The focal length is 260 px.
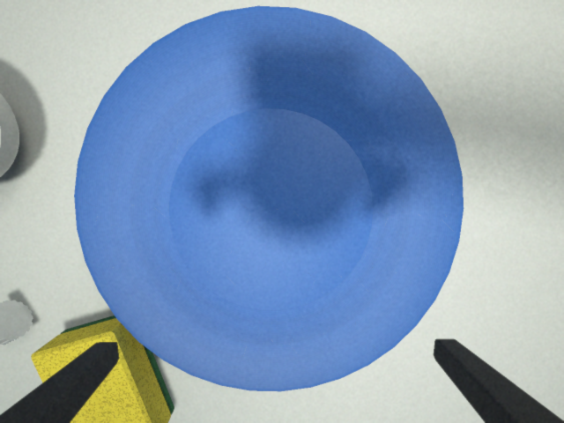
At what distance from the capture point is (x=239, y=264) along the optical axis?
0.195 meters

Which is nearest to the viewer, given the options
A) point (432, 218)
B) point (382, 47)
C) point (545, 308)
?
point (382, 47)

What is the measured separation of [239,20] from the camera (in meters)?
0.157

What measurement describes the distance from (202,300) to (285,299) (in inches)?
2.45

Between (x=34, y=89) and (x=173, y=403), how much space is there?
255 millimetres

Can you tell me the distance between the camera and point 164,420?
0.198 metres

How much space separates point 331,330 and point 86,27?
0.268 meters

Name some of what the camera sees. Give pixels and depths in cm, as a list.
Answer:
- sponge (126, 383): 17.9 cm
- plate (269, 198): 18.8 cm

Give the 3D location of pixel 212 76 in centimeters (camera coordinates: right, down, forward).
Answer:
(-4.4, -8.6, 16.9)

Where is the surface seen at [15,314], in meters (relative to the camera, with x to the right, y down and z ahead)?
(-0.193, 0.075, 0.192)

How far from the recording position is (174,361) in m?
0.187

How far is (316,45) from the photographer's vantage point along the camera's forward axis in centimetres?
16.3

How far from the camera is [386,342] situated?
18.8 centimetres

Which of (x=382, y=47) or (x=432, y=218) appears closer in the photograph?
(x=382, y=47)

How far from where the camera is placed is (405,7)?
175mm

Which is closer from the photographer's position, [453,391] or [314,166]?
[314,166]

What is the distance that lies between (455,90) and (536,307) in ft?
0.589

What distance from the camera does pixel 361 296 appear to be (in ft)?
0.638
